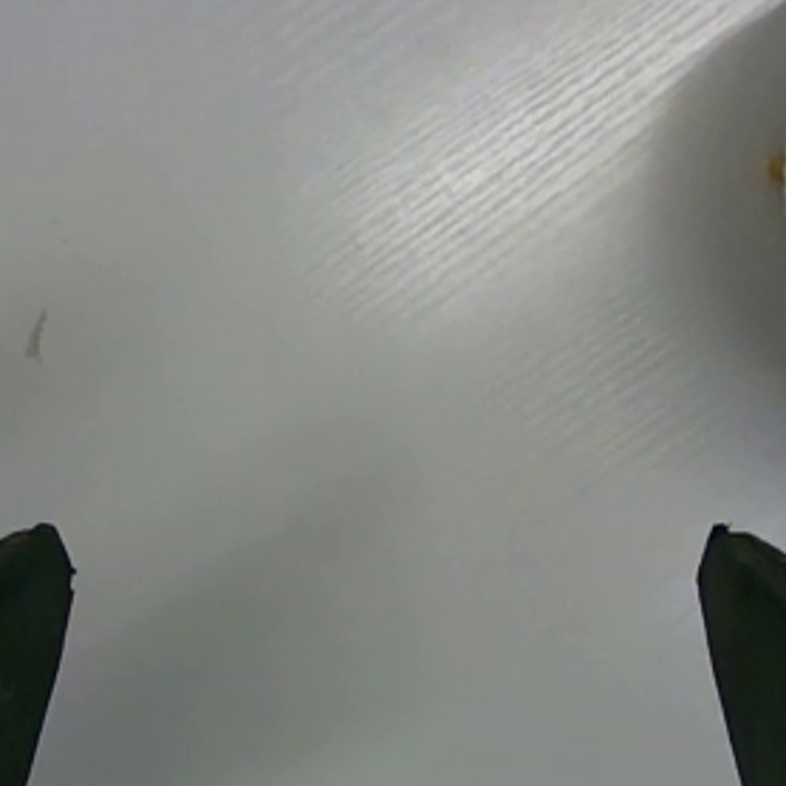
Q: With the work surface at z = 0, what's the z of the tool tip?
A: Approximately 15 centimeters
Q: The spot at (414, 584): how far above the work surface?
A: Approximately 0 centimeters
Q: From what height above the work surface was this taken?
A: Approximately 30 centimeters
